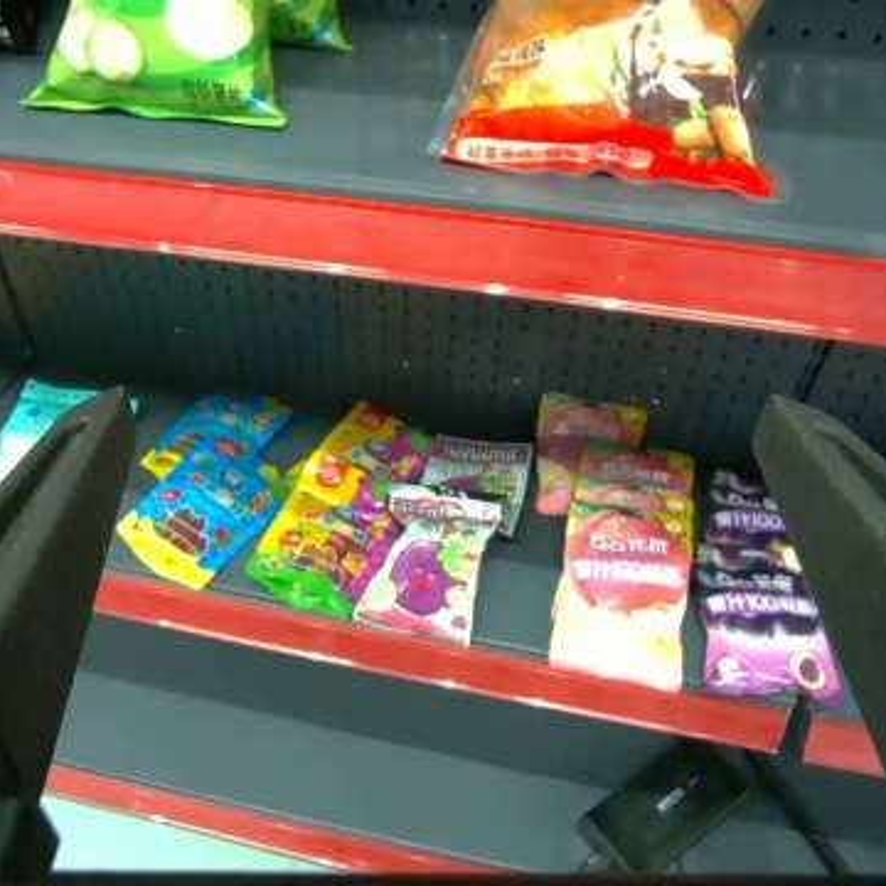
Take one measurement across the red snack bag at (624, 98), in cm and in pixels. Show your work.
Actual span ≈ 15.4 cm
Edges: (454, 98), (739, 98)
Span in the image = 739 − 454 = 285 px
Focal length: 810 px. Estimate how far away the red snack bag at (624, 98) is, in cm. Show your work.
Distance = focal length × actual span ÷ span in the image = 810 × 15.4 ÷ 285 = 43.8 cm
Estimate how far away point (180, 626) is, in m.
0.746
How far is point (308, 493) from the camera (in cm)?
80.1
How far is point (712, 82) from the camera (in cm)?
41.9
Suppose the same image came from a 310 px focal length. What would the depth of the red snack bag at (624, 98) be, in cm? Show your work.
Distance = focal length × actual span ÷ span in the image = 310 × 15.4 ÷ 285 = 16.8 cm
